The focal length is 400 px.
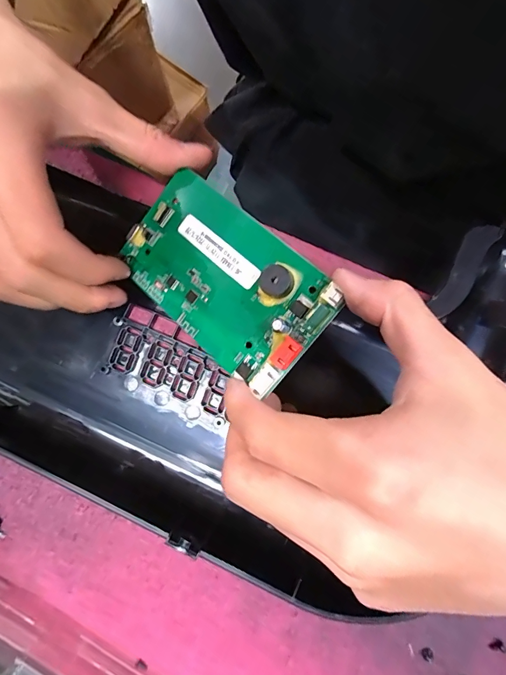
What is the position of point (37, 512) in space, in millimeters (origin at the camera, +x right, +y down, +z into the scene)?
(-120, 98, 224)

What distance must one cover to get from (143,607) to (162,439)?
8.9 cm

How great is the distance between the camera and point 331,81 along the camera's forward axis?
0.980ft

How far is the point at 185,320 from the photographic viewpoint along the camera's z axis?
0.19 meters

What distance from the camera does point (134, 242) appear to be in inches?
7.96

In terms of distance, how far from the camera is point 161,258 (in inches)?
7.76

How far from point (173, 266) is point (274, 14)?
0.20 meters

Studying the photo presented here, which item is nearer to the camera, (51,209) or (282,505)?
(282,505)

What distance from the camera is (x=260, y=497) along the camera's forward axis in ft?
0.44

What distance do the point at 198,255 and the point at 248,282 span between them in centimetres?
3.0

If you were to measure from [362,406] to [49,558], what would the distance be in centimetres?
23.2

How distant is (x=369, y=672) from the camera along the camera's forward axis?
0.666 ft

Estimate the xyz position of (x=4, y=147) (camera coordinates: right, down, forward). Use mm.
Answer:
(-93, -71, 150)

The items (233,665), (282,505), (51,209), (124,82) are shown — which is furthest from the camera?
(124,82)

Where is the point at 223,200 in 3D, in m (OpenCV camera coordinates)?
(-0.014, -0.065, 0.191)

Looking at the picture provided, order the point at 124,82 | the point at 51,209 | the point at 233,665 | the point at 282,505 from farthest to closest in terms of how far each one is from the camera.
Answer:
the point at 124,82, the point at 233,665, the point at 51,209, the point at 282,505

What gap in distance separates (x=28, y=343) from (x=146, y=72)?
0.64 meters

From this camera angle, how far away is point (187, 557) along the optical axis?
216 millimetres

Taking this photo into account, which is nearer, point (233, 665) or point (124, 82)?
point (233, 665)

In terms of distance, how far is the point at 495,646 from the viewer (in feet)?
0.66

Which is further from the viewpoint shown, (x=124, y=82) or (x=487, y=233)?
(x=124, y=82)

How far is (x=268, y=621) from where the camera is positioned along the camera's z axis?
20.9cm

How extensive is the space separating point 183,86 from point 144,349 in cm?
76.9
